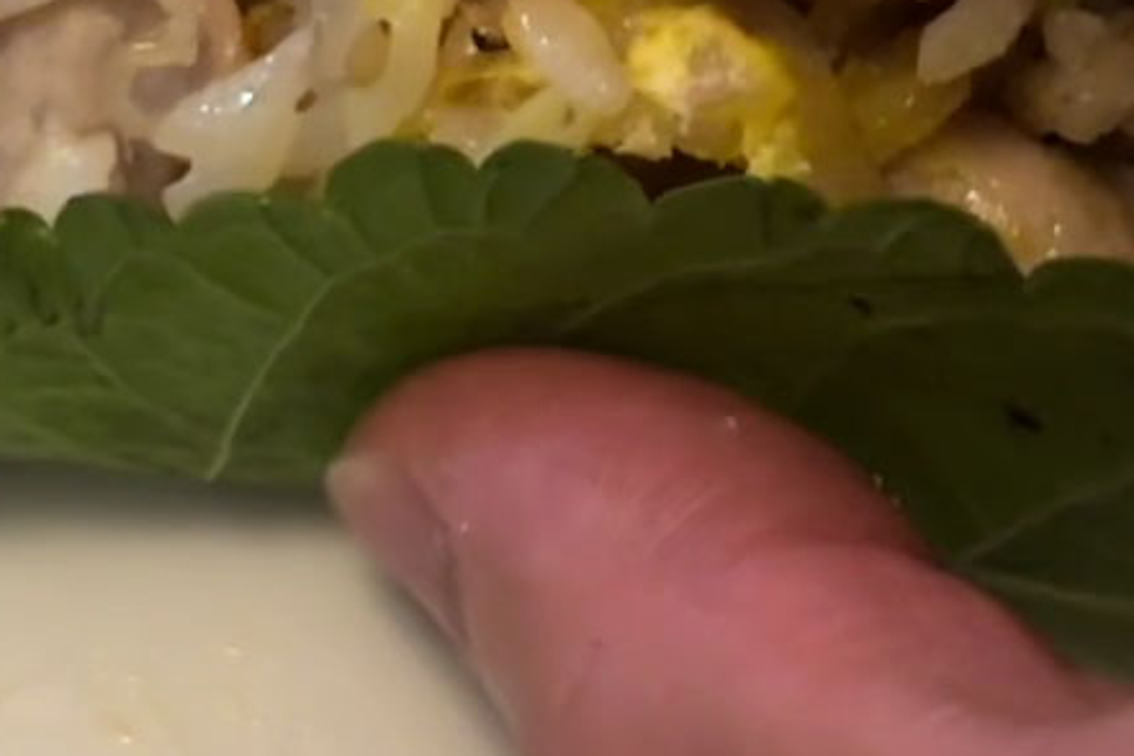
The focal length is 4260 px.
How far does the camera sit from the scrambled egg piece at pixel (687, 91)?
Approx. 10.4 in
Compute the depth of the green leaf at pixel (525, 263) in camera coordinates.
Approx. 10.0 in
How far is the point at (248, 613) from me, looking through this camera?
Approx. 11.1 in
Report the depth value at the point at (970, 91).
Approx. 10.9 in
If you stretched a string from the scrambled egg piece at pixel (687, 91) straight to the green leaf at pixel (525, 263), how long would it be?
Approx. 0.7 in
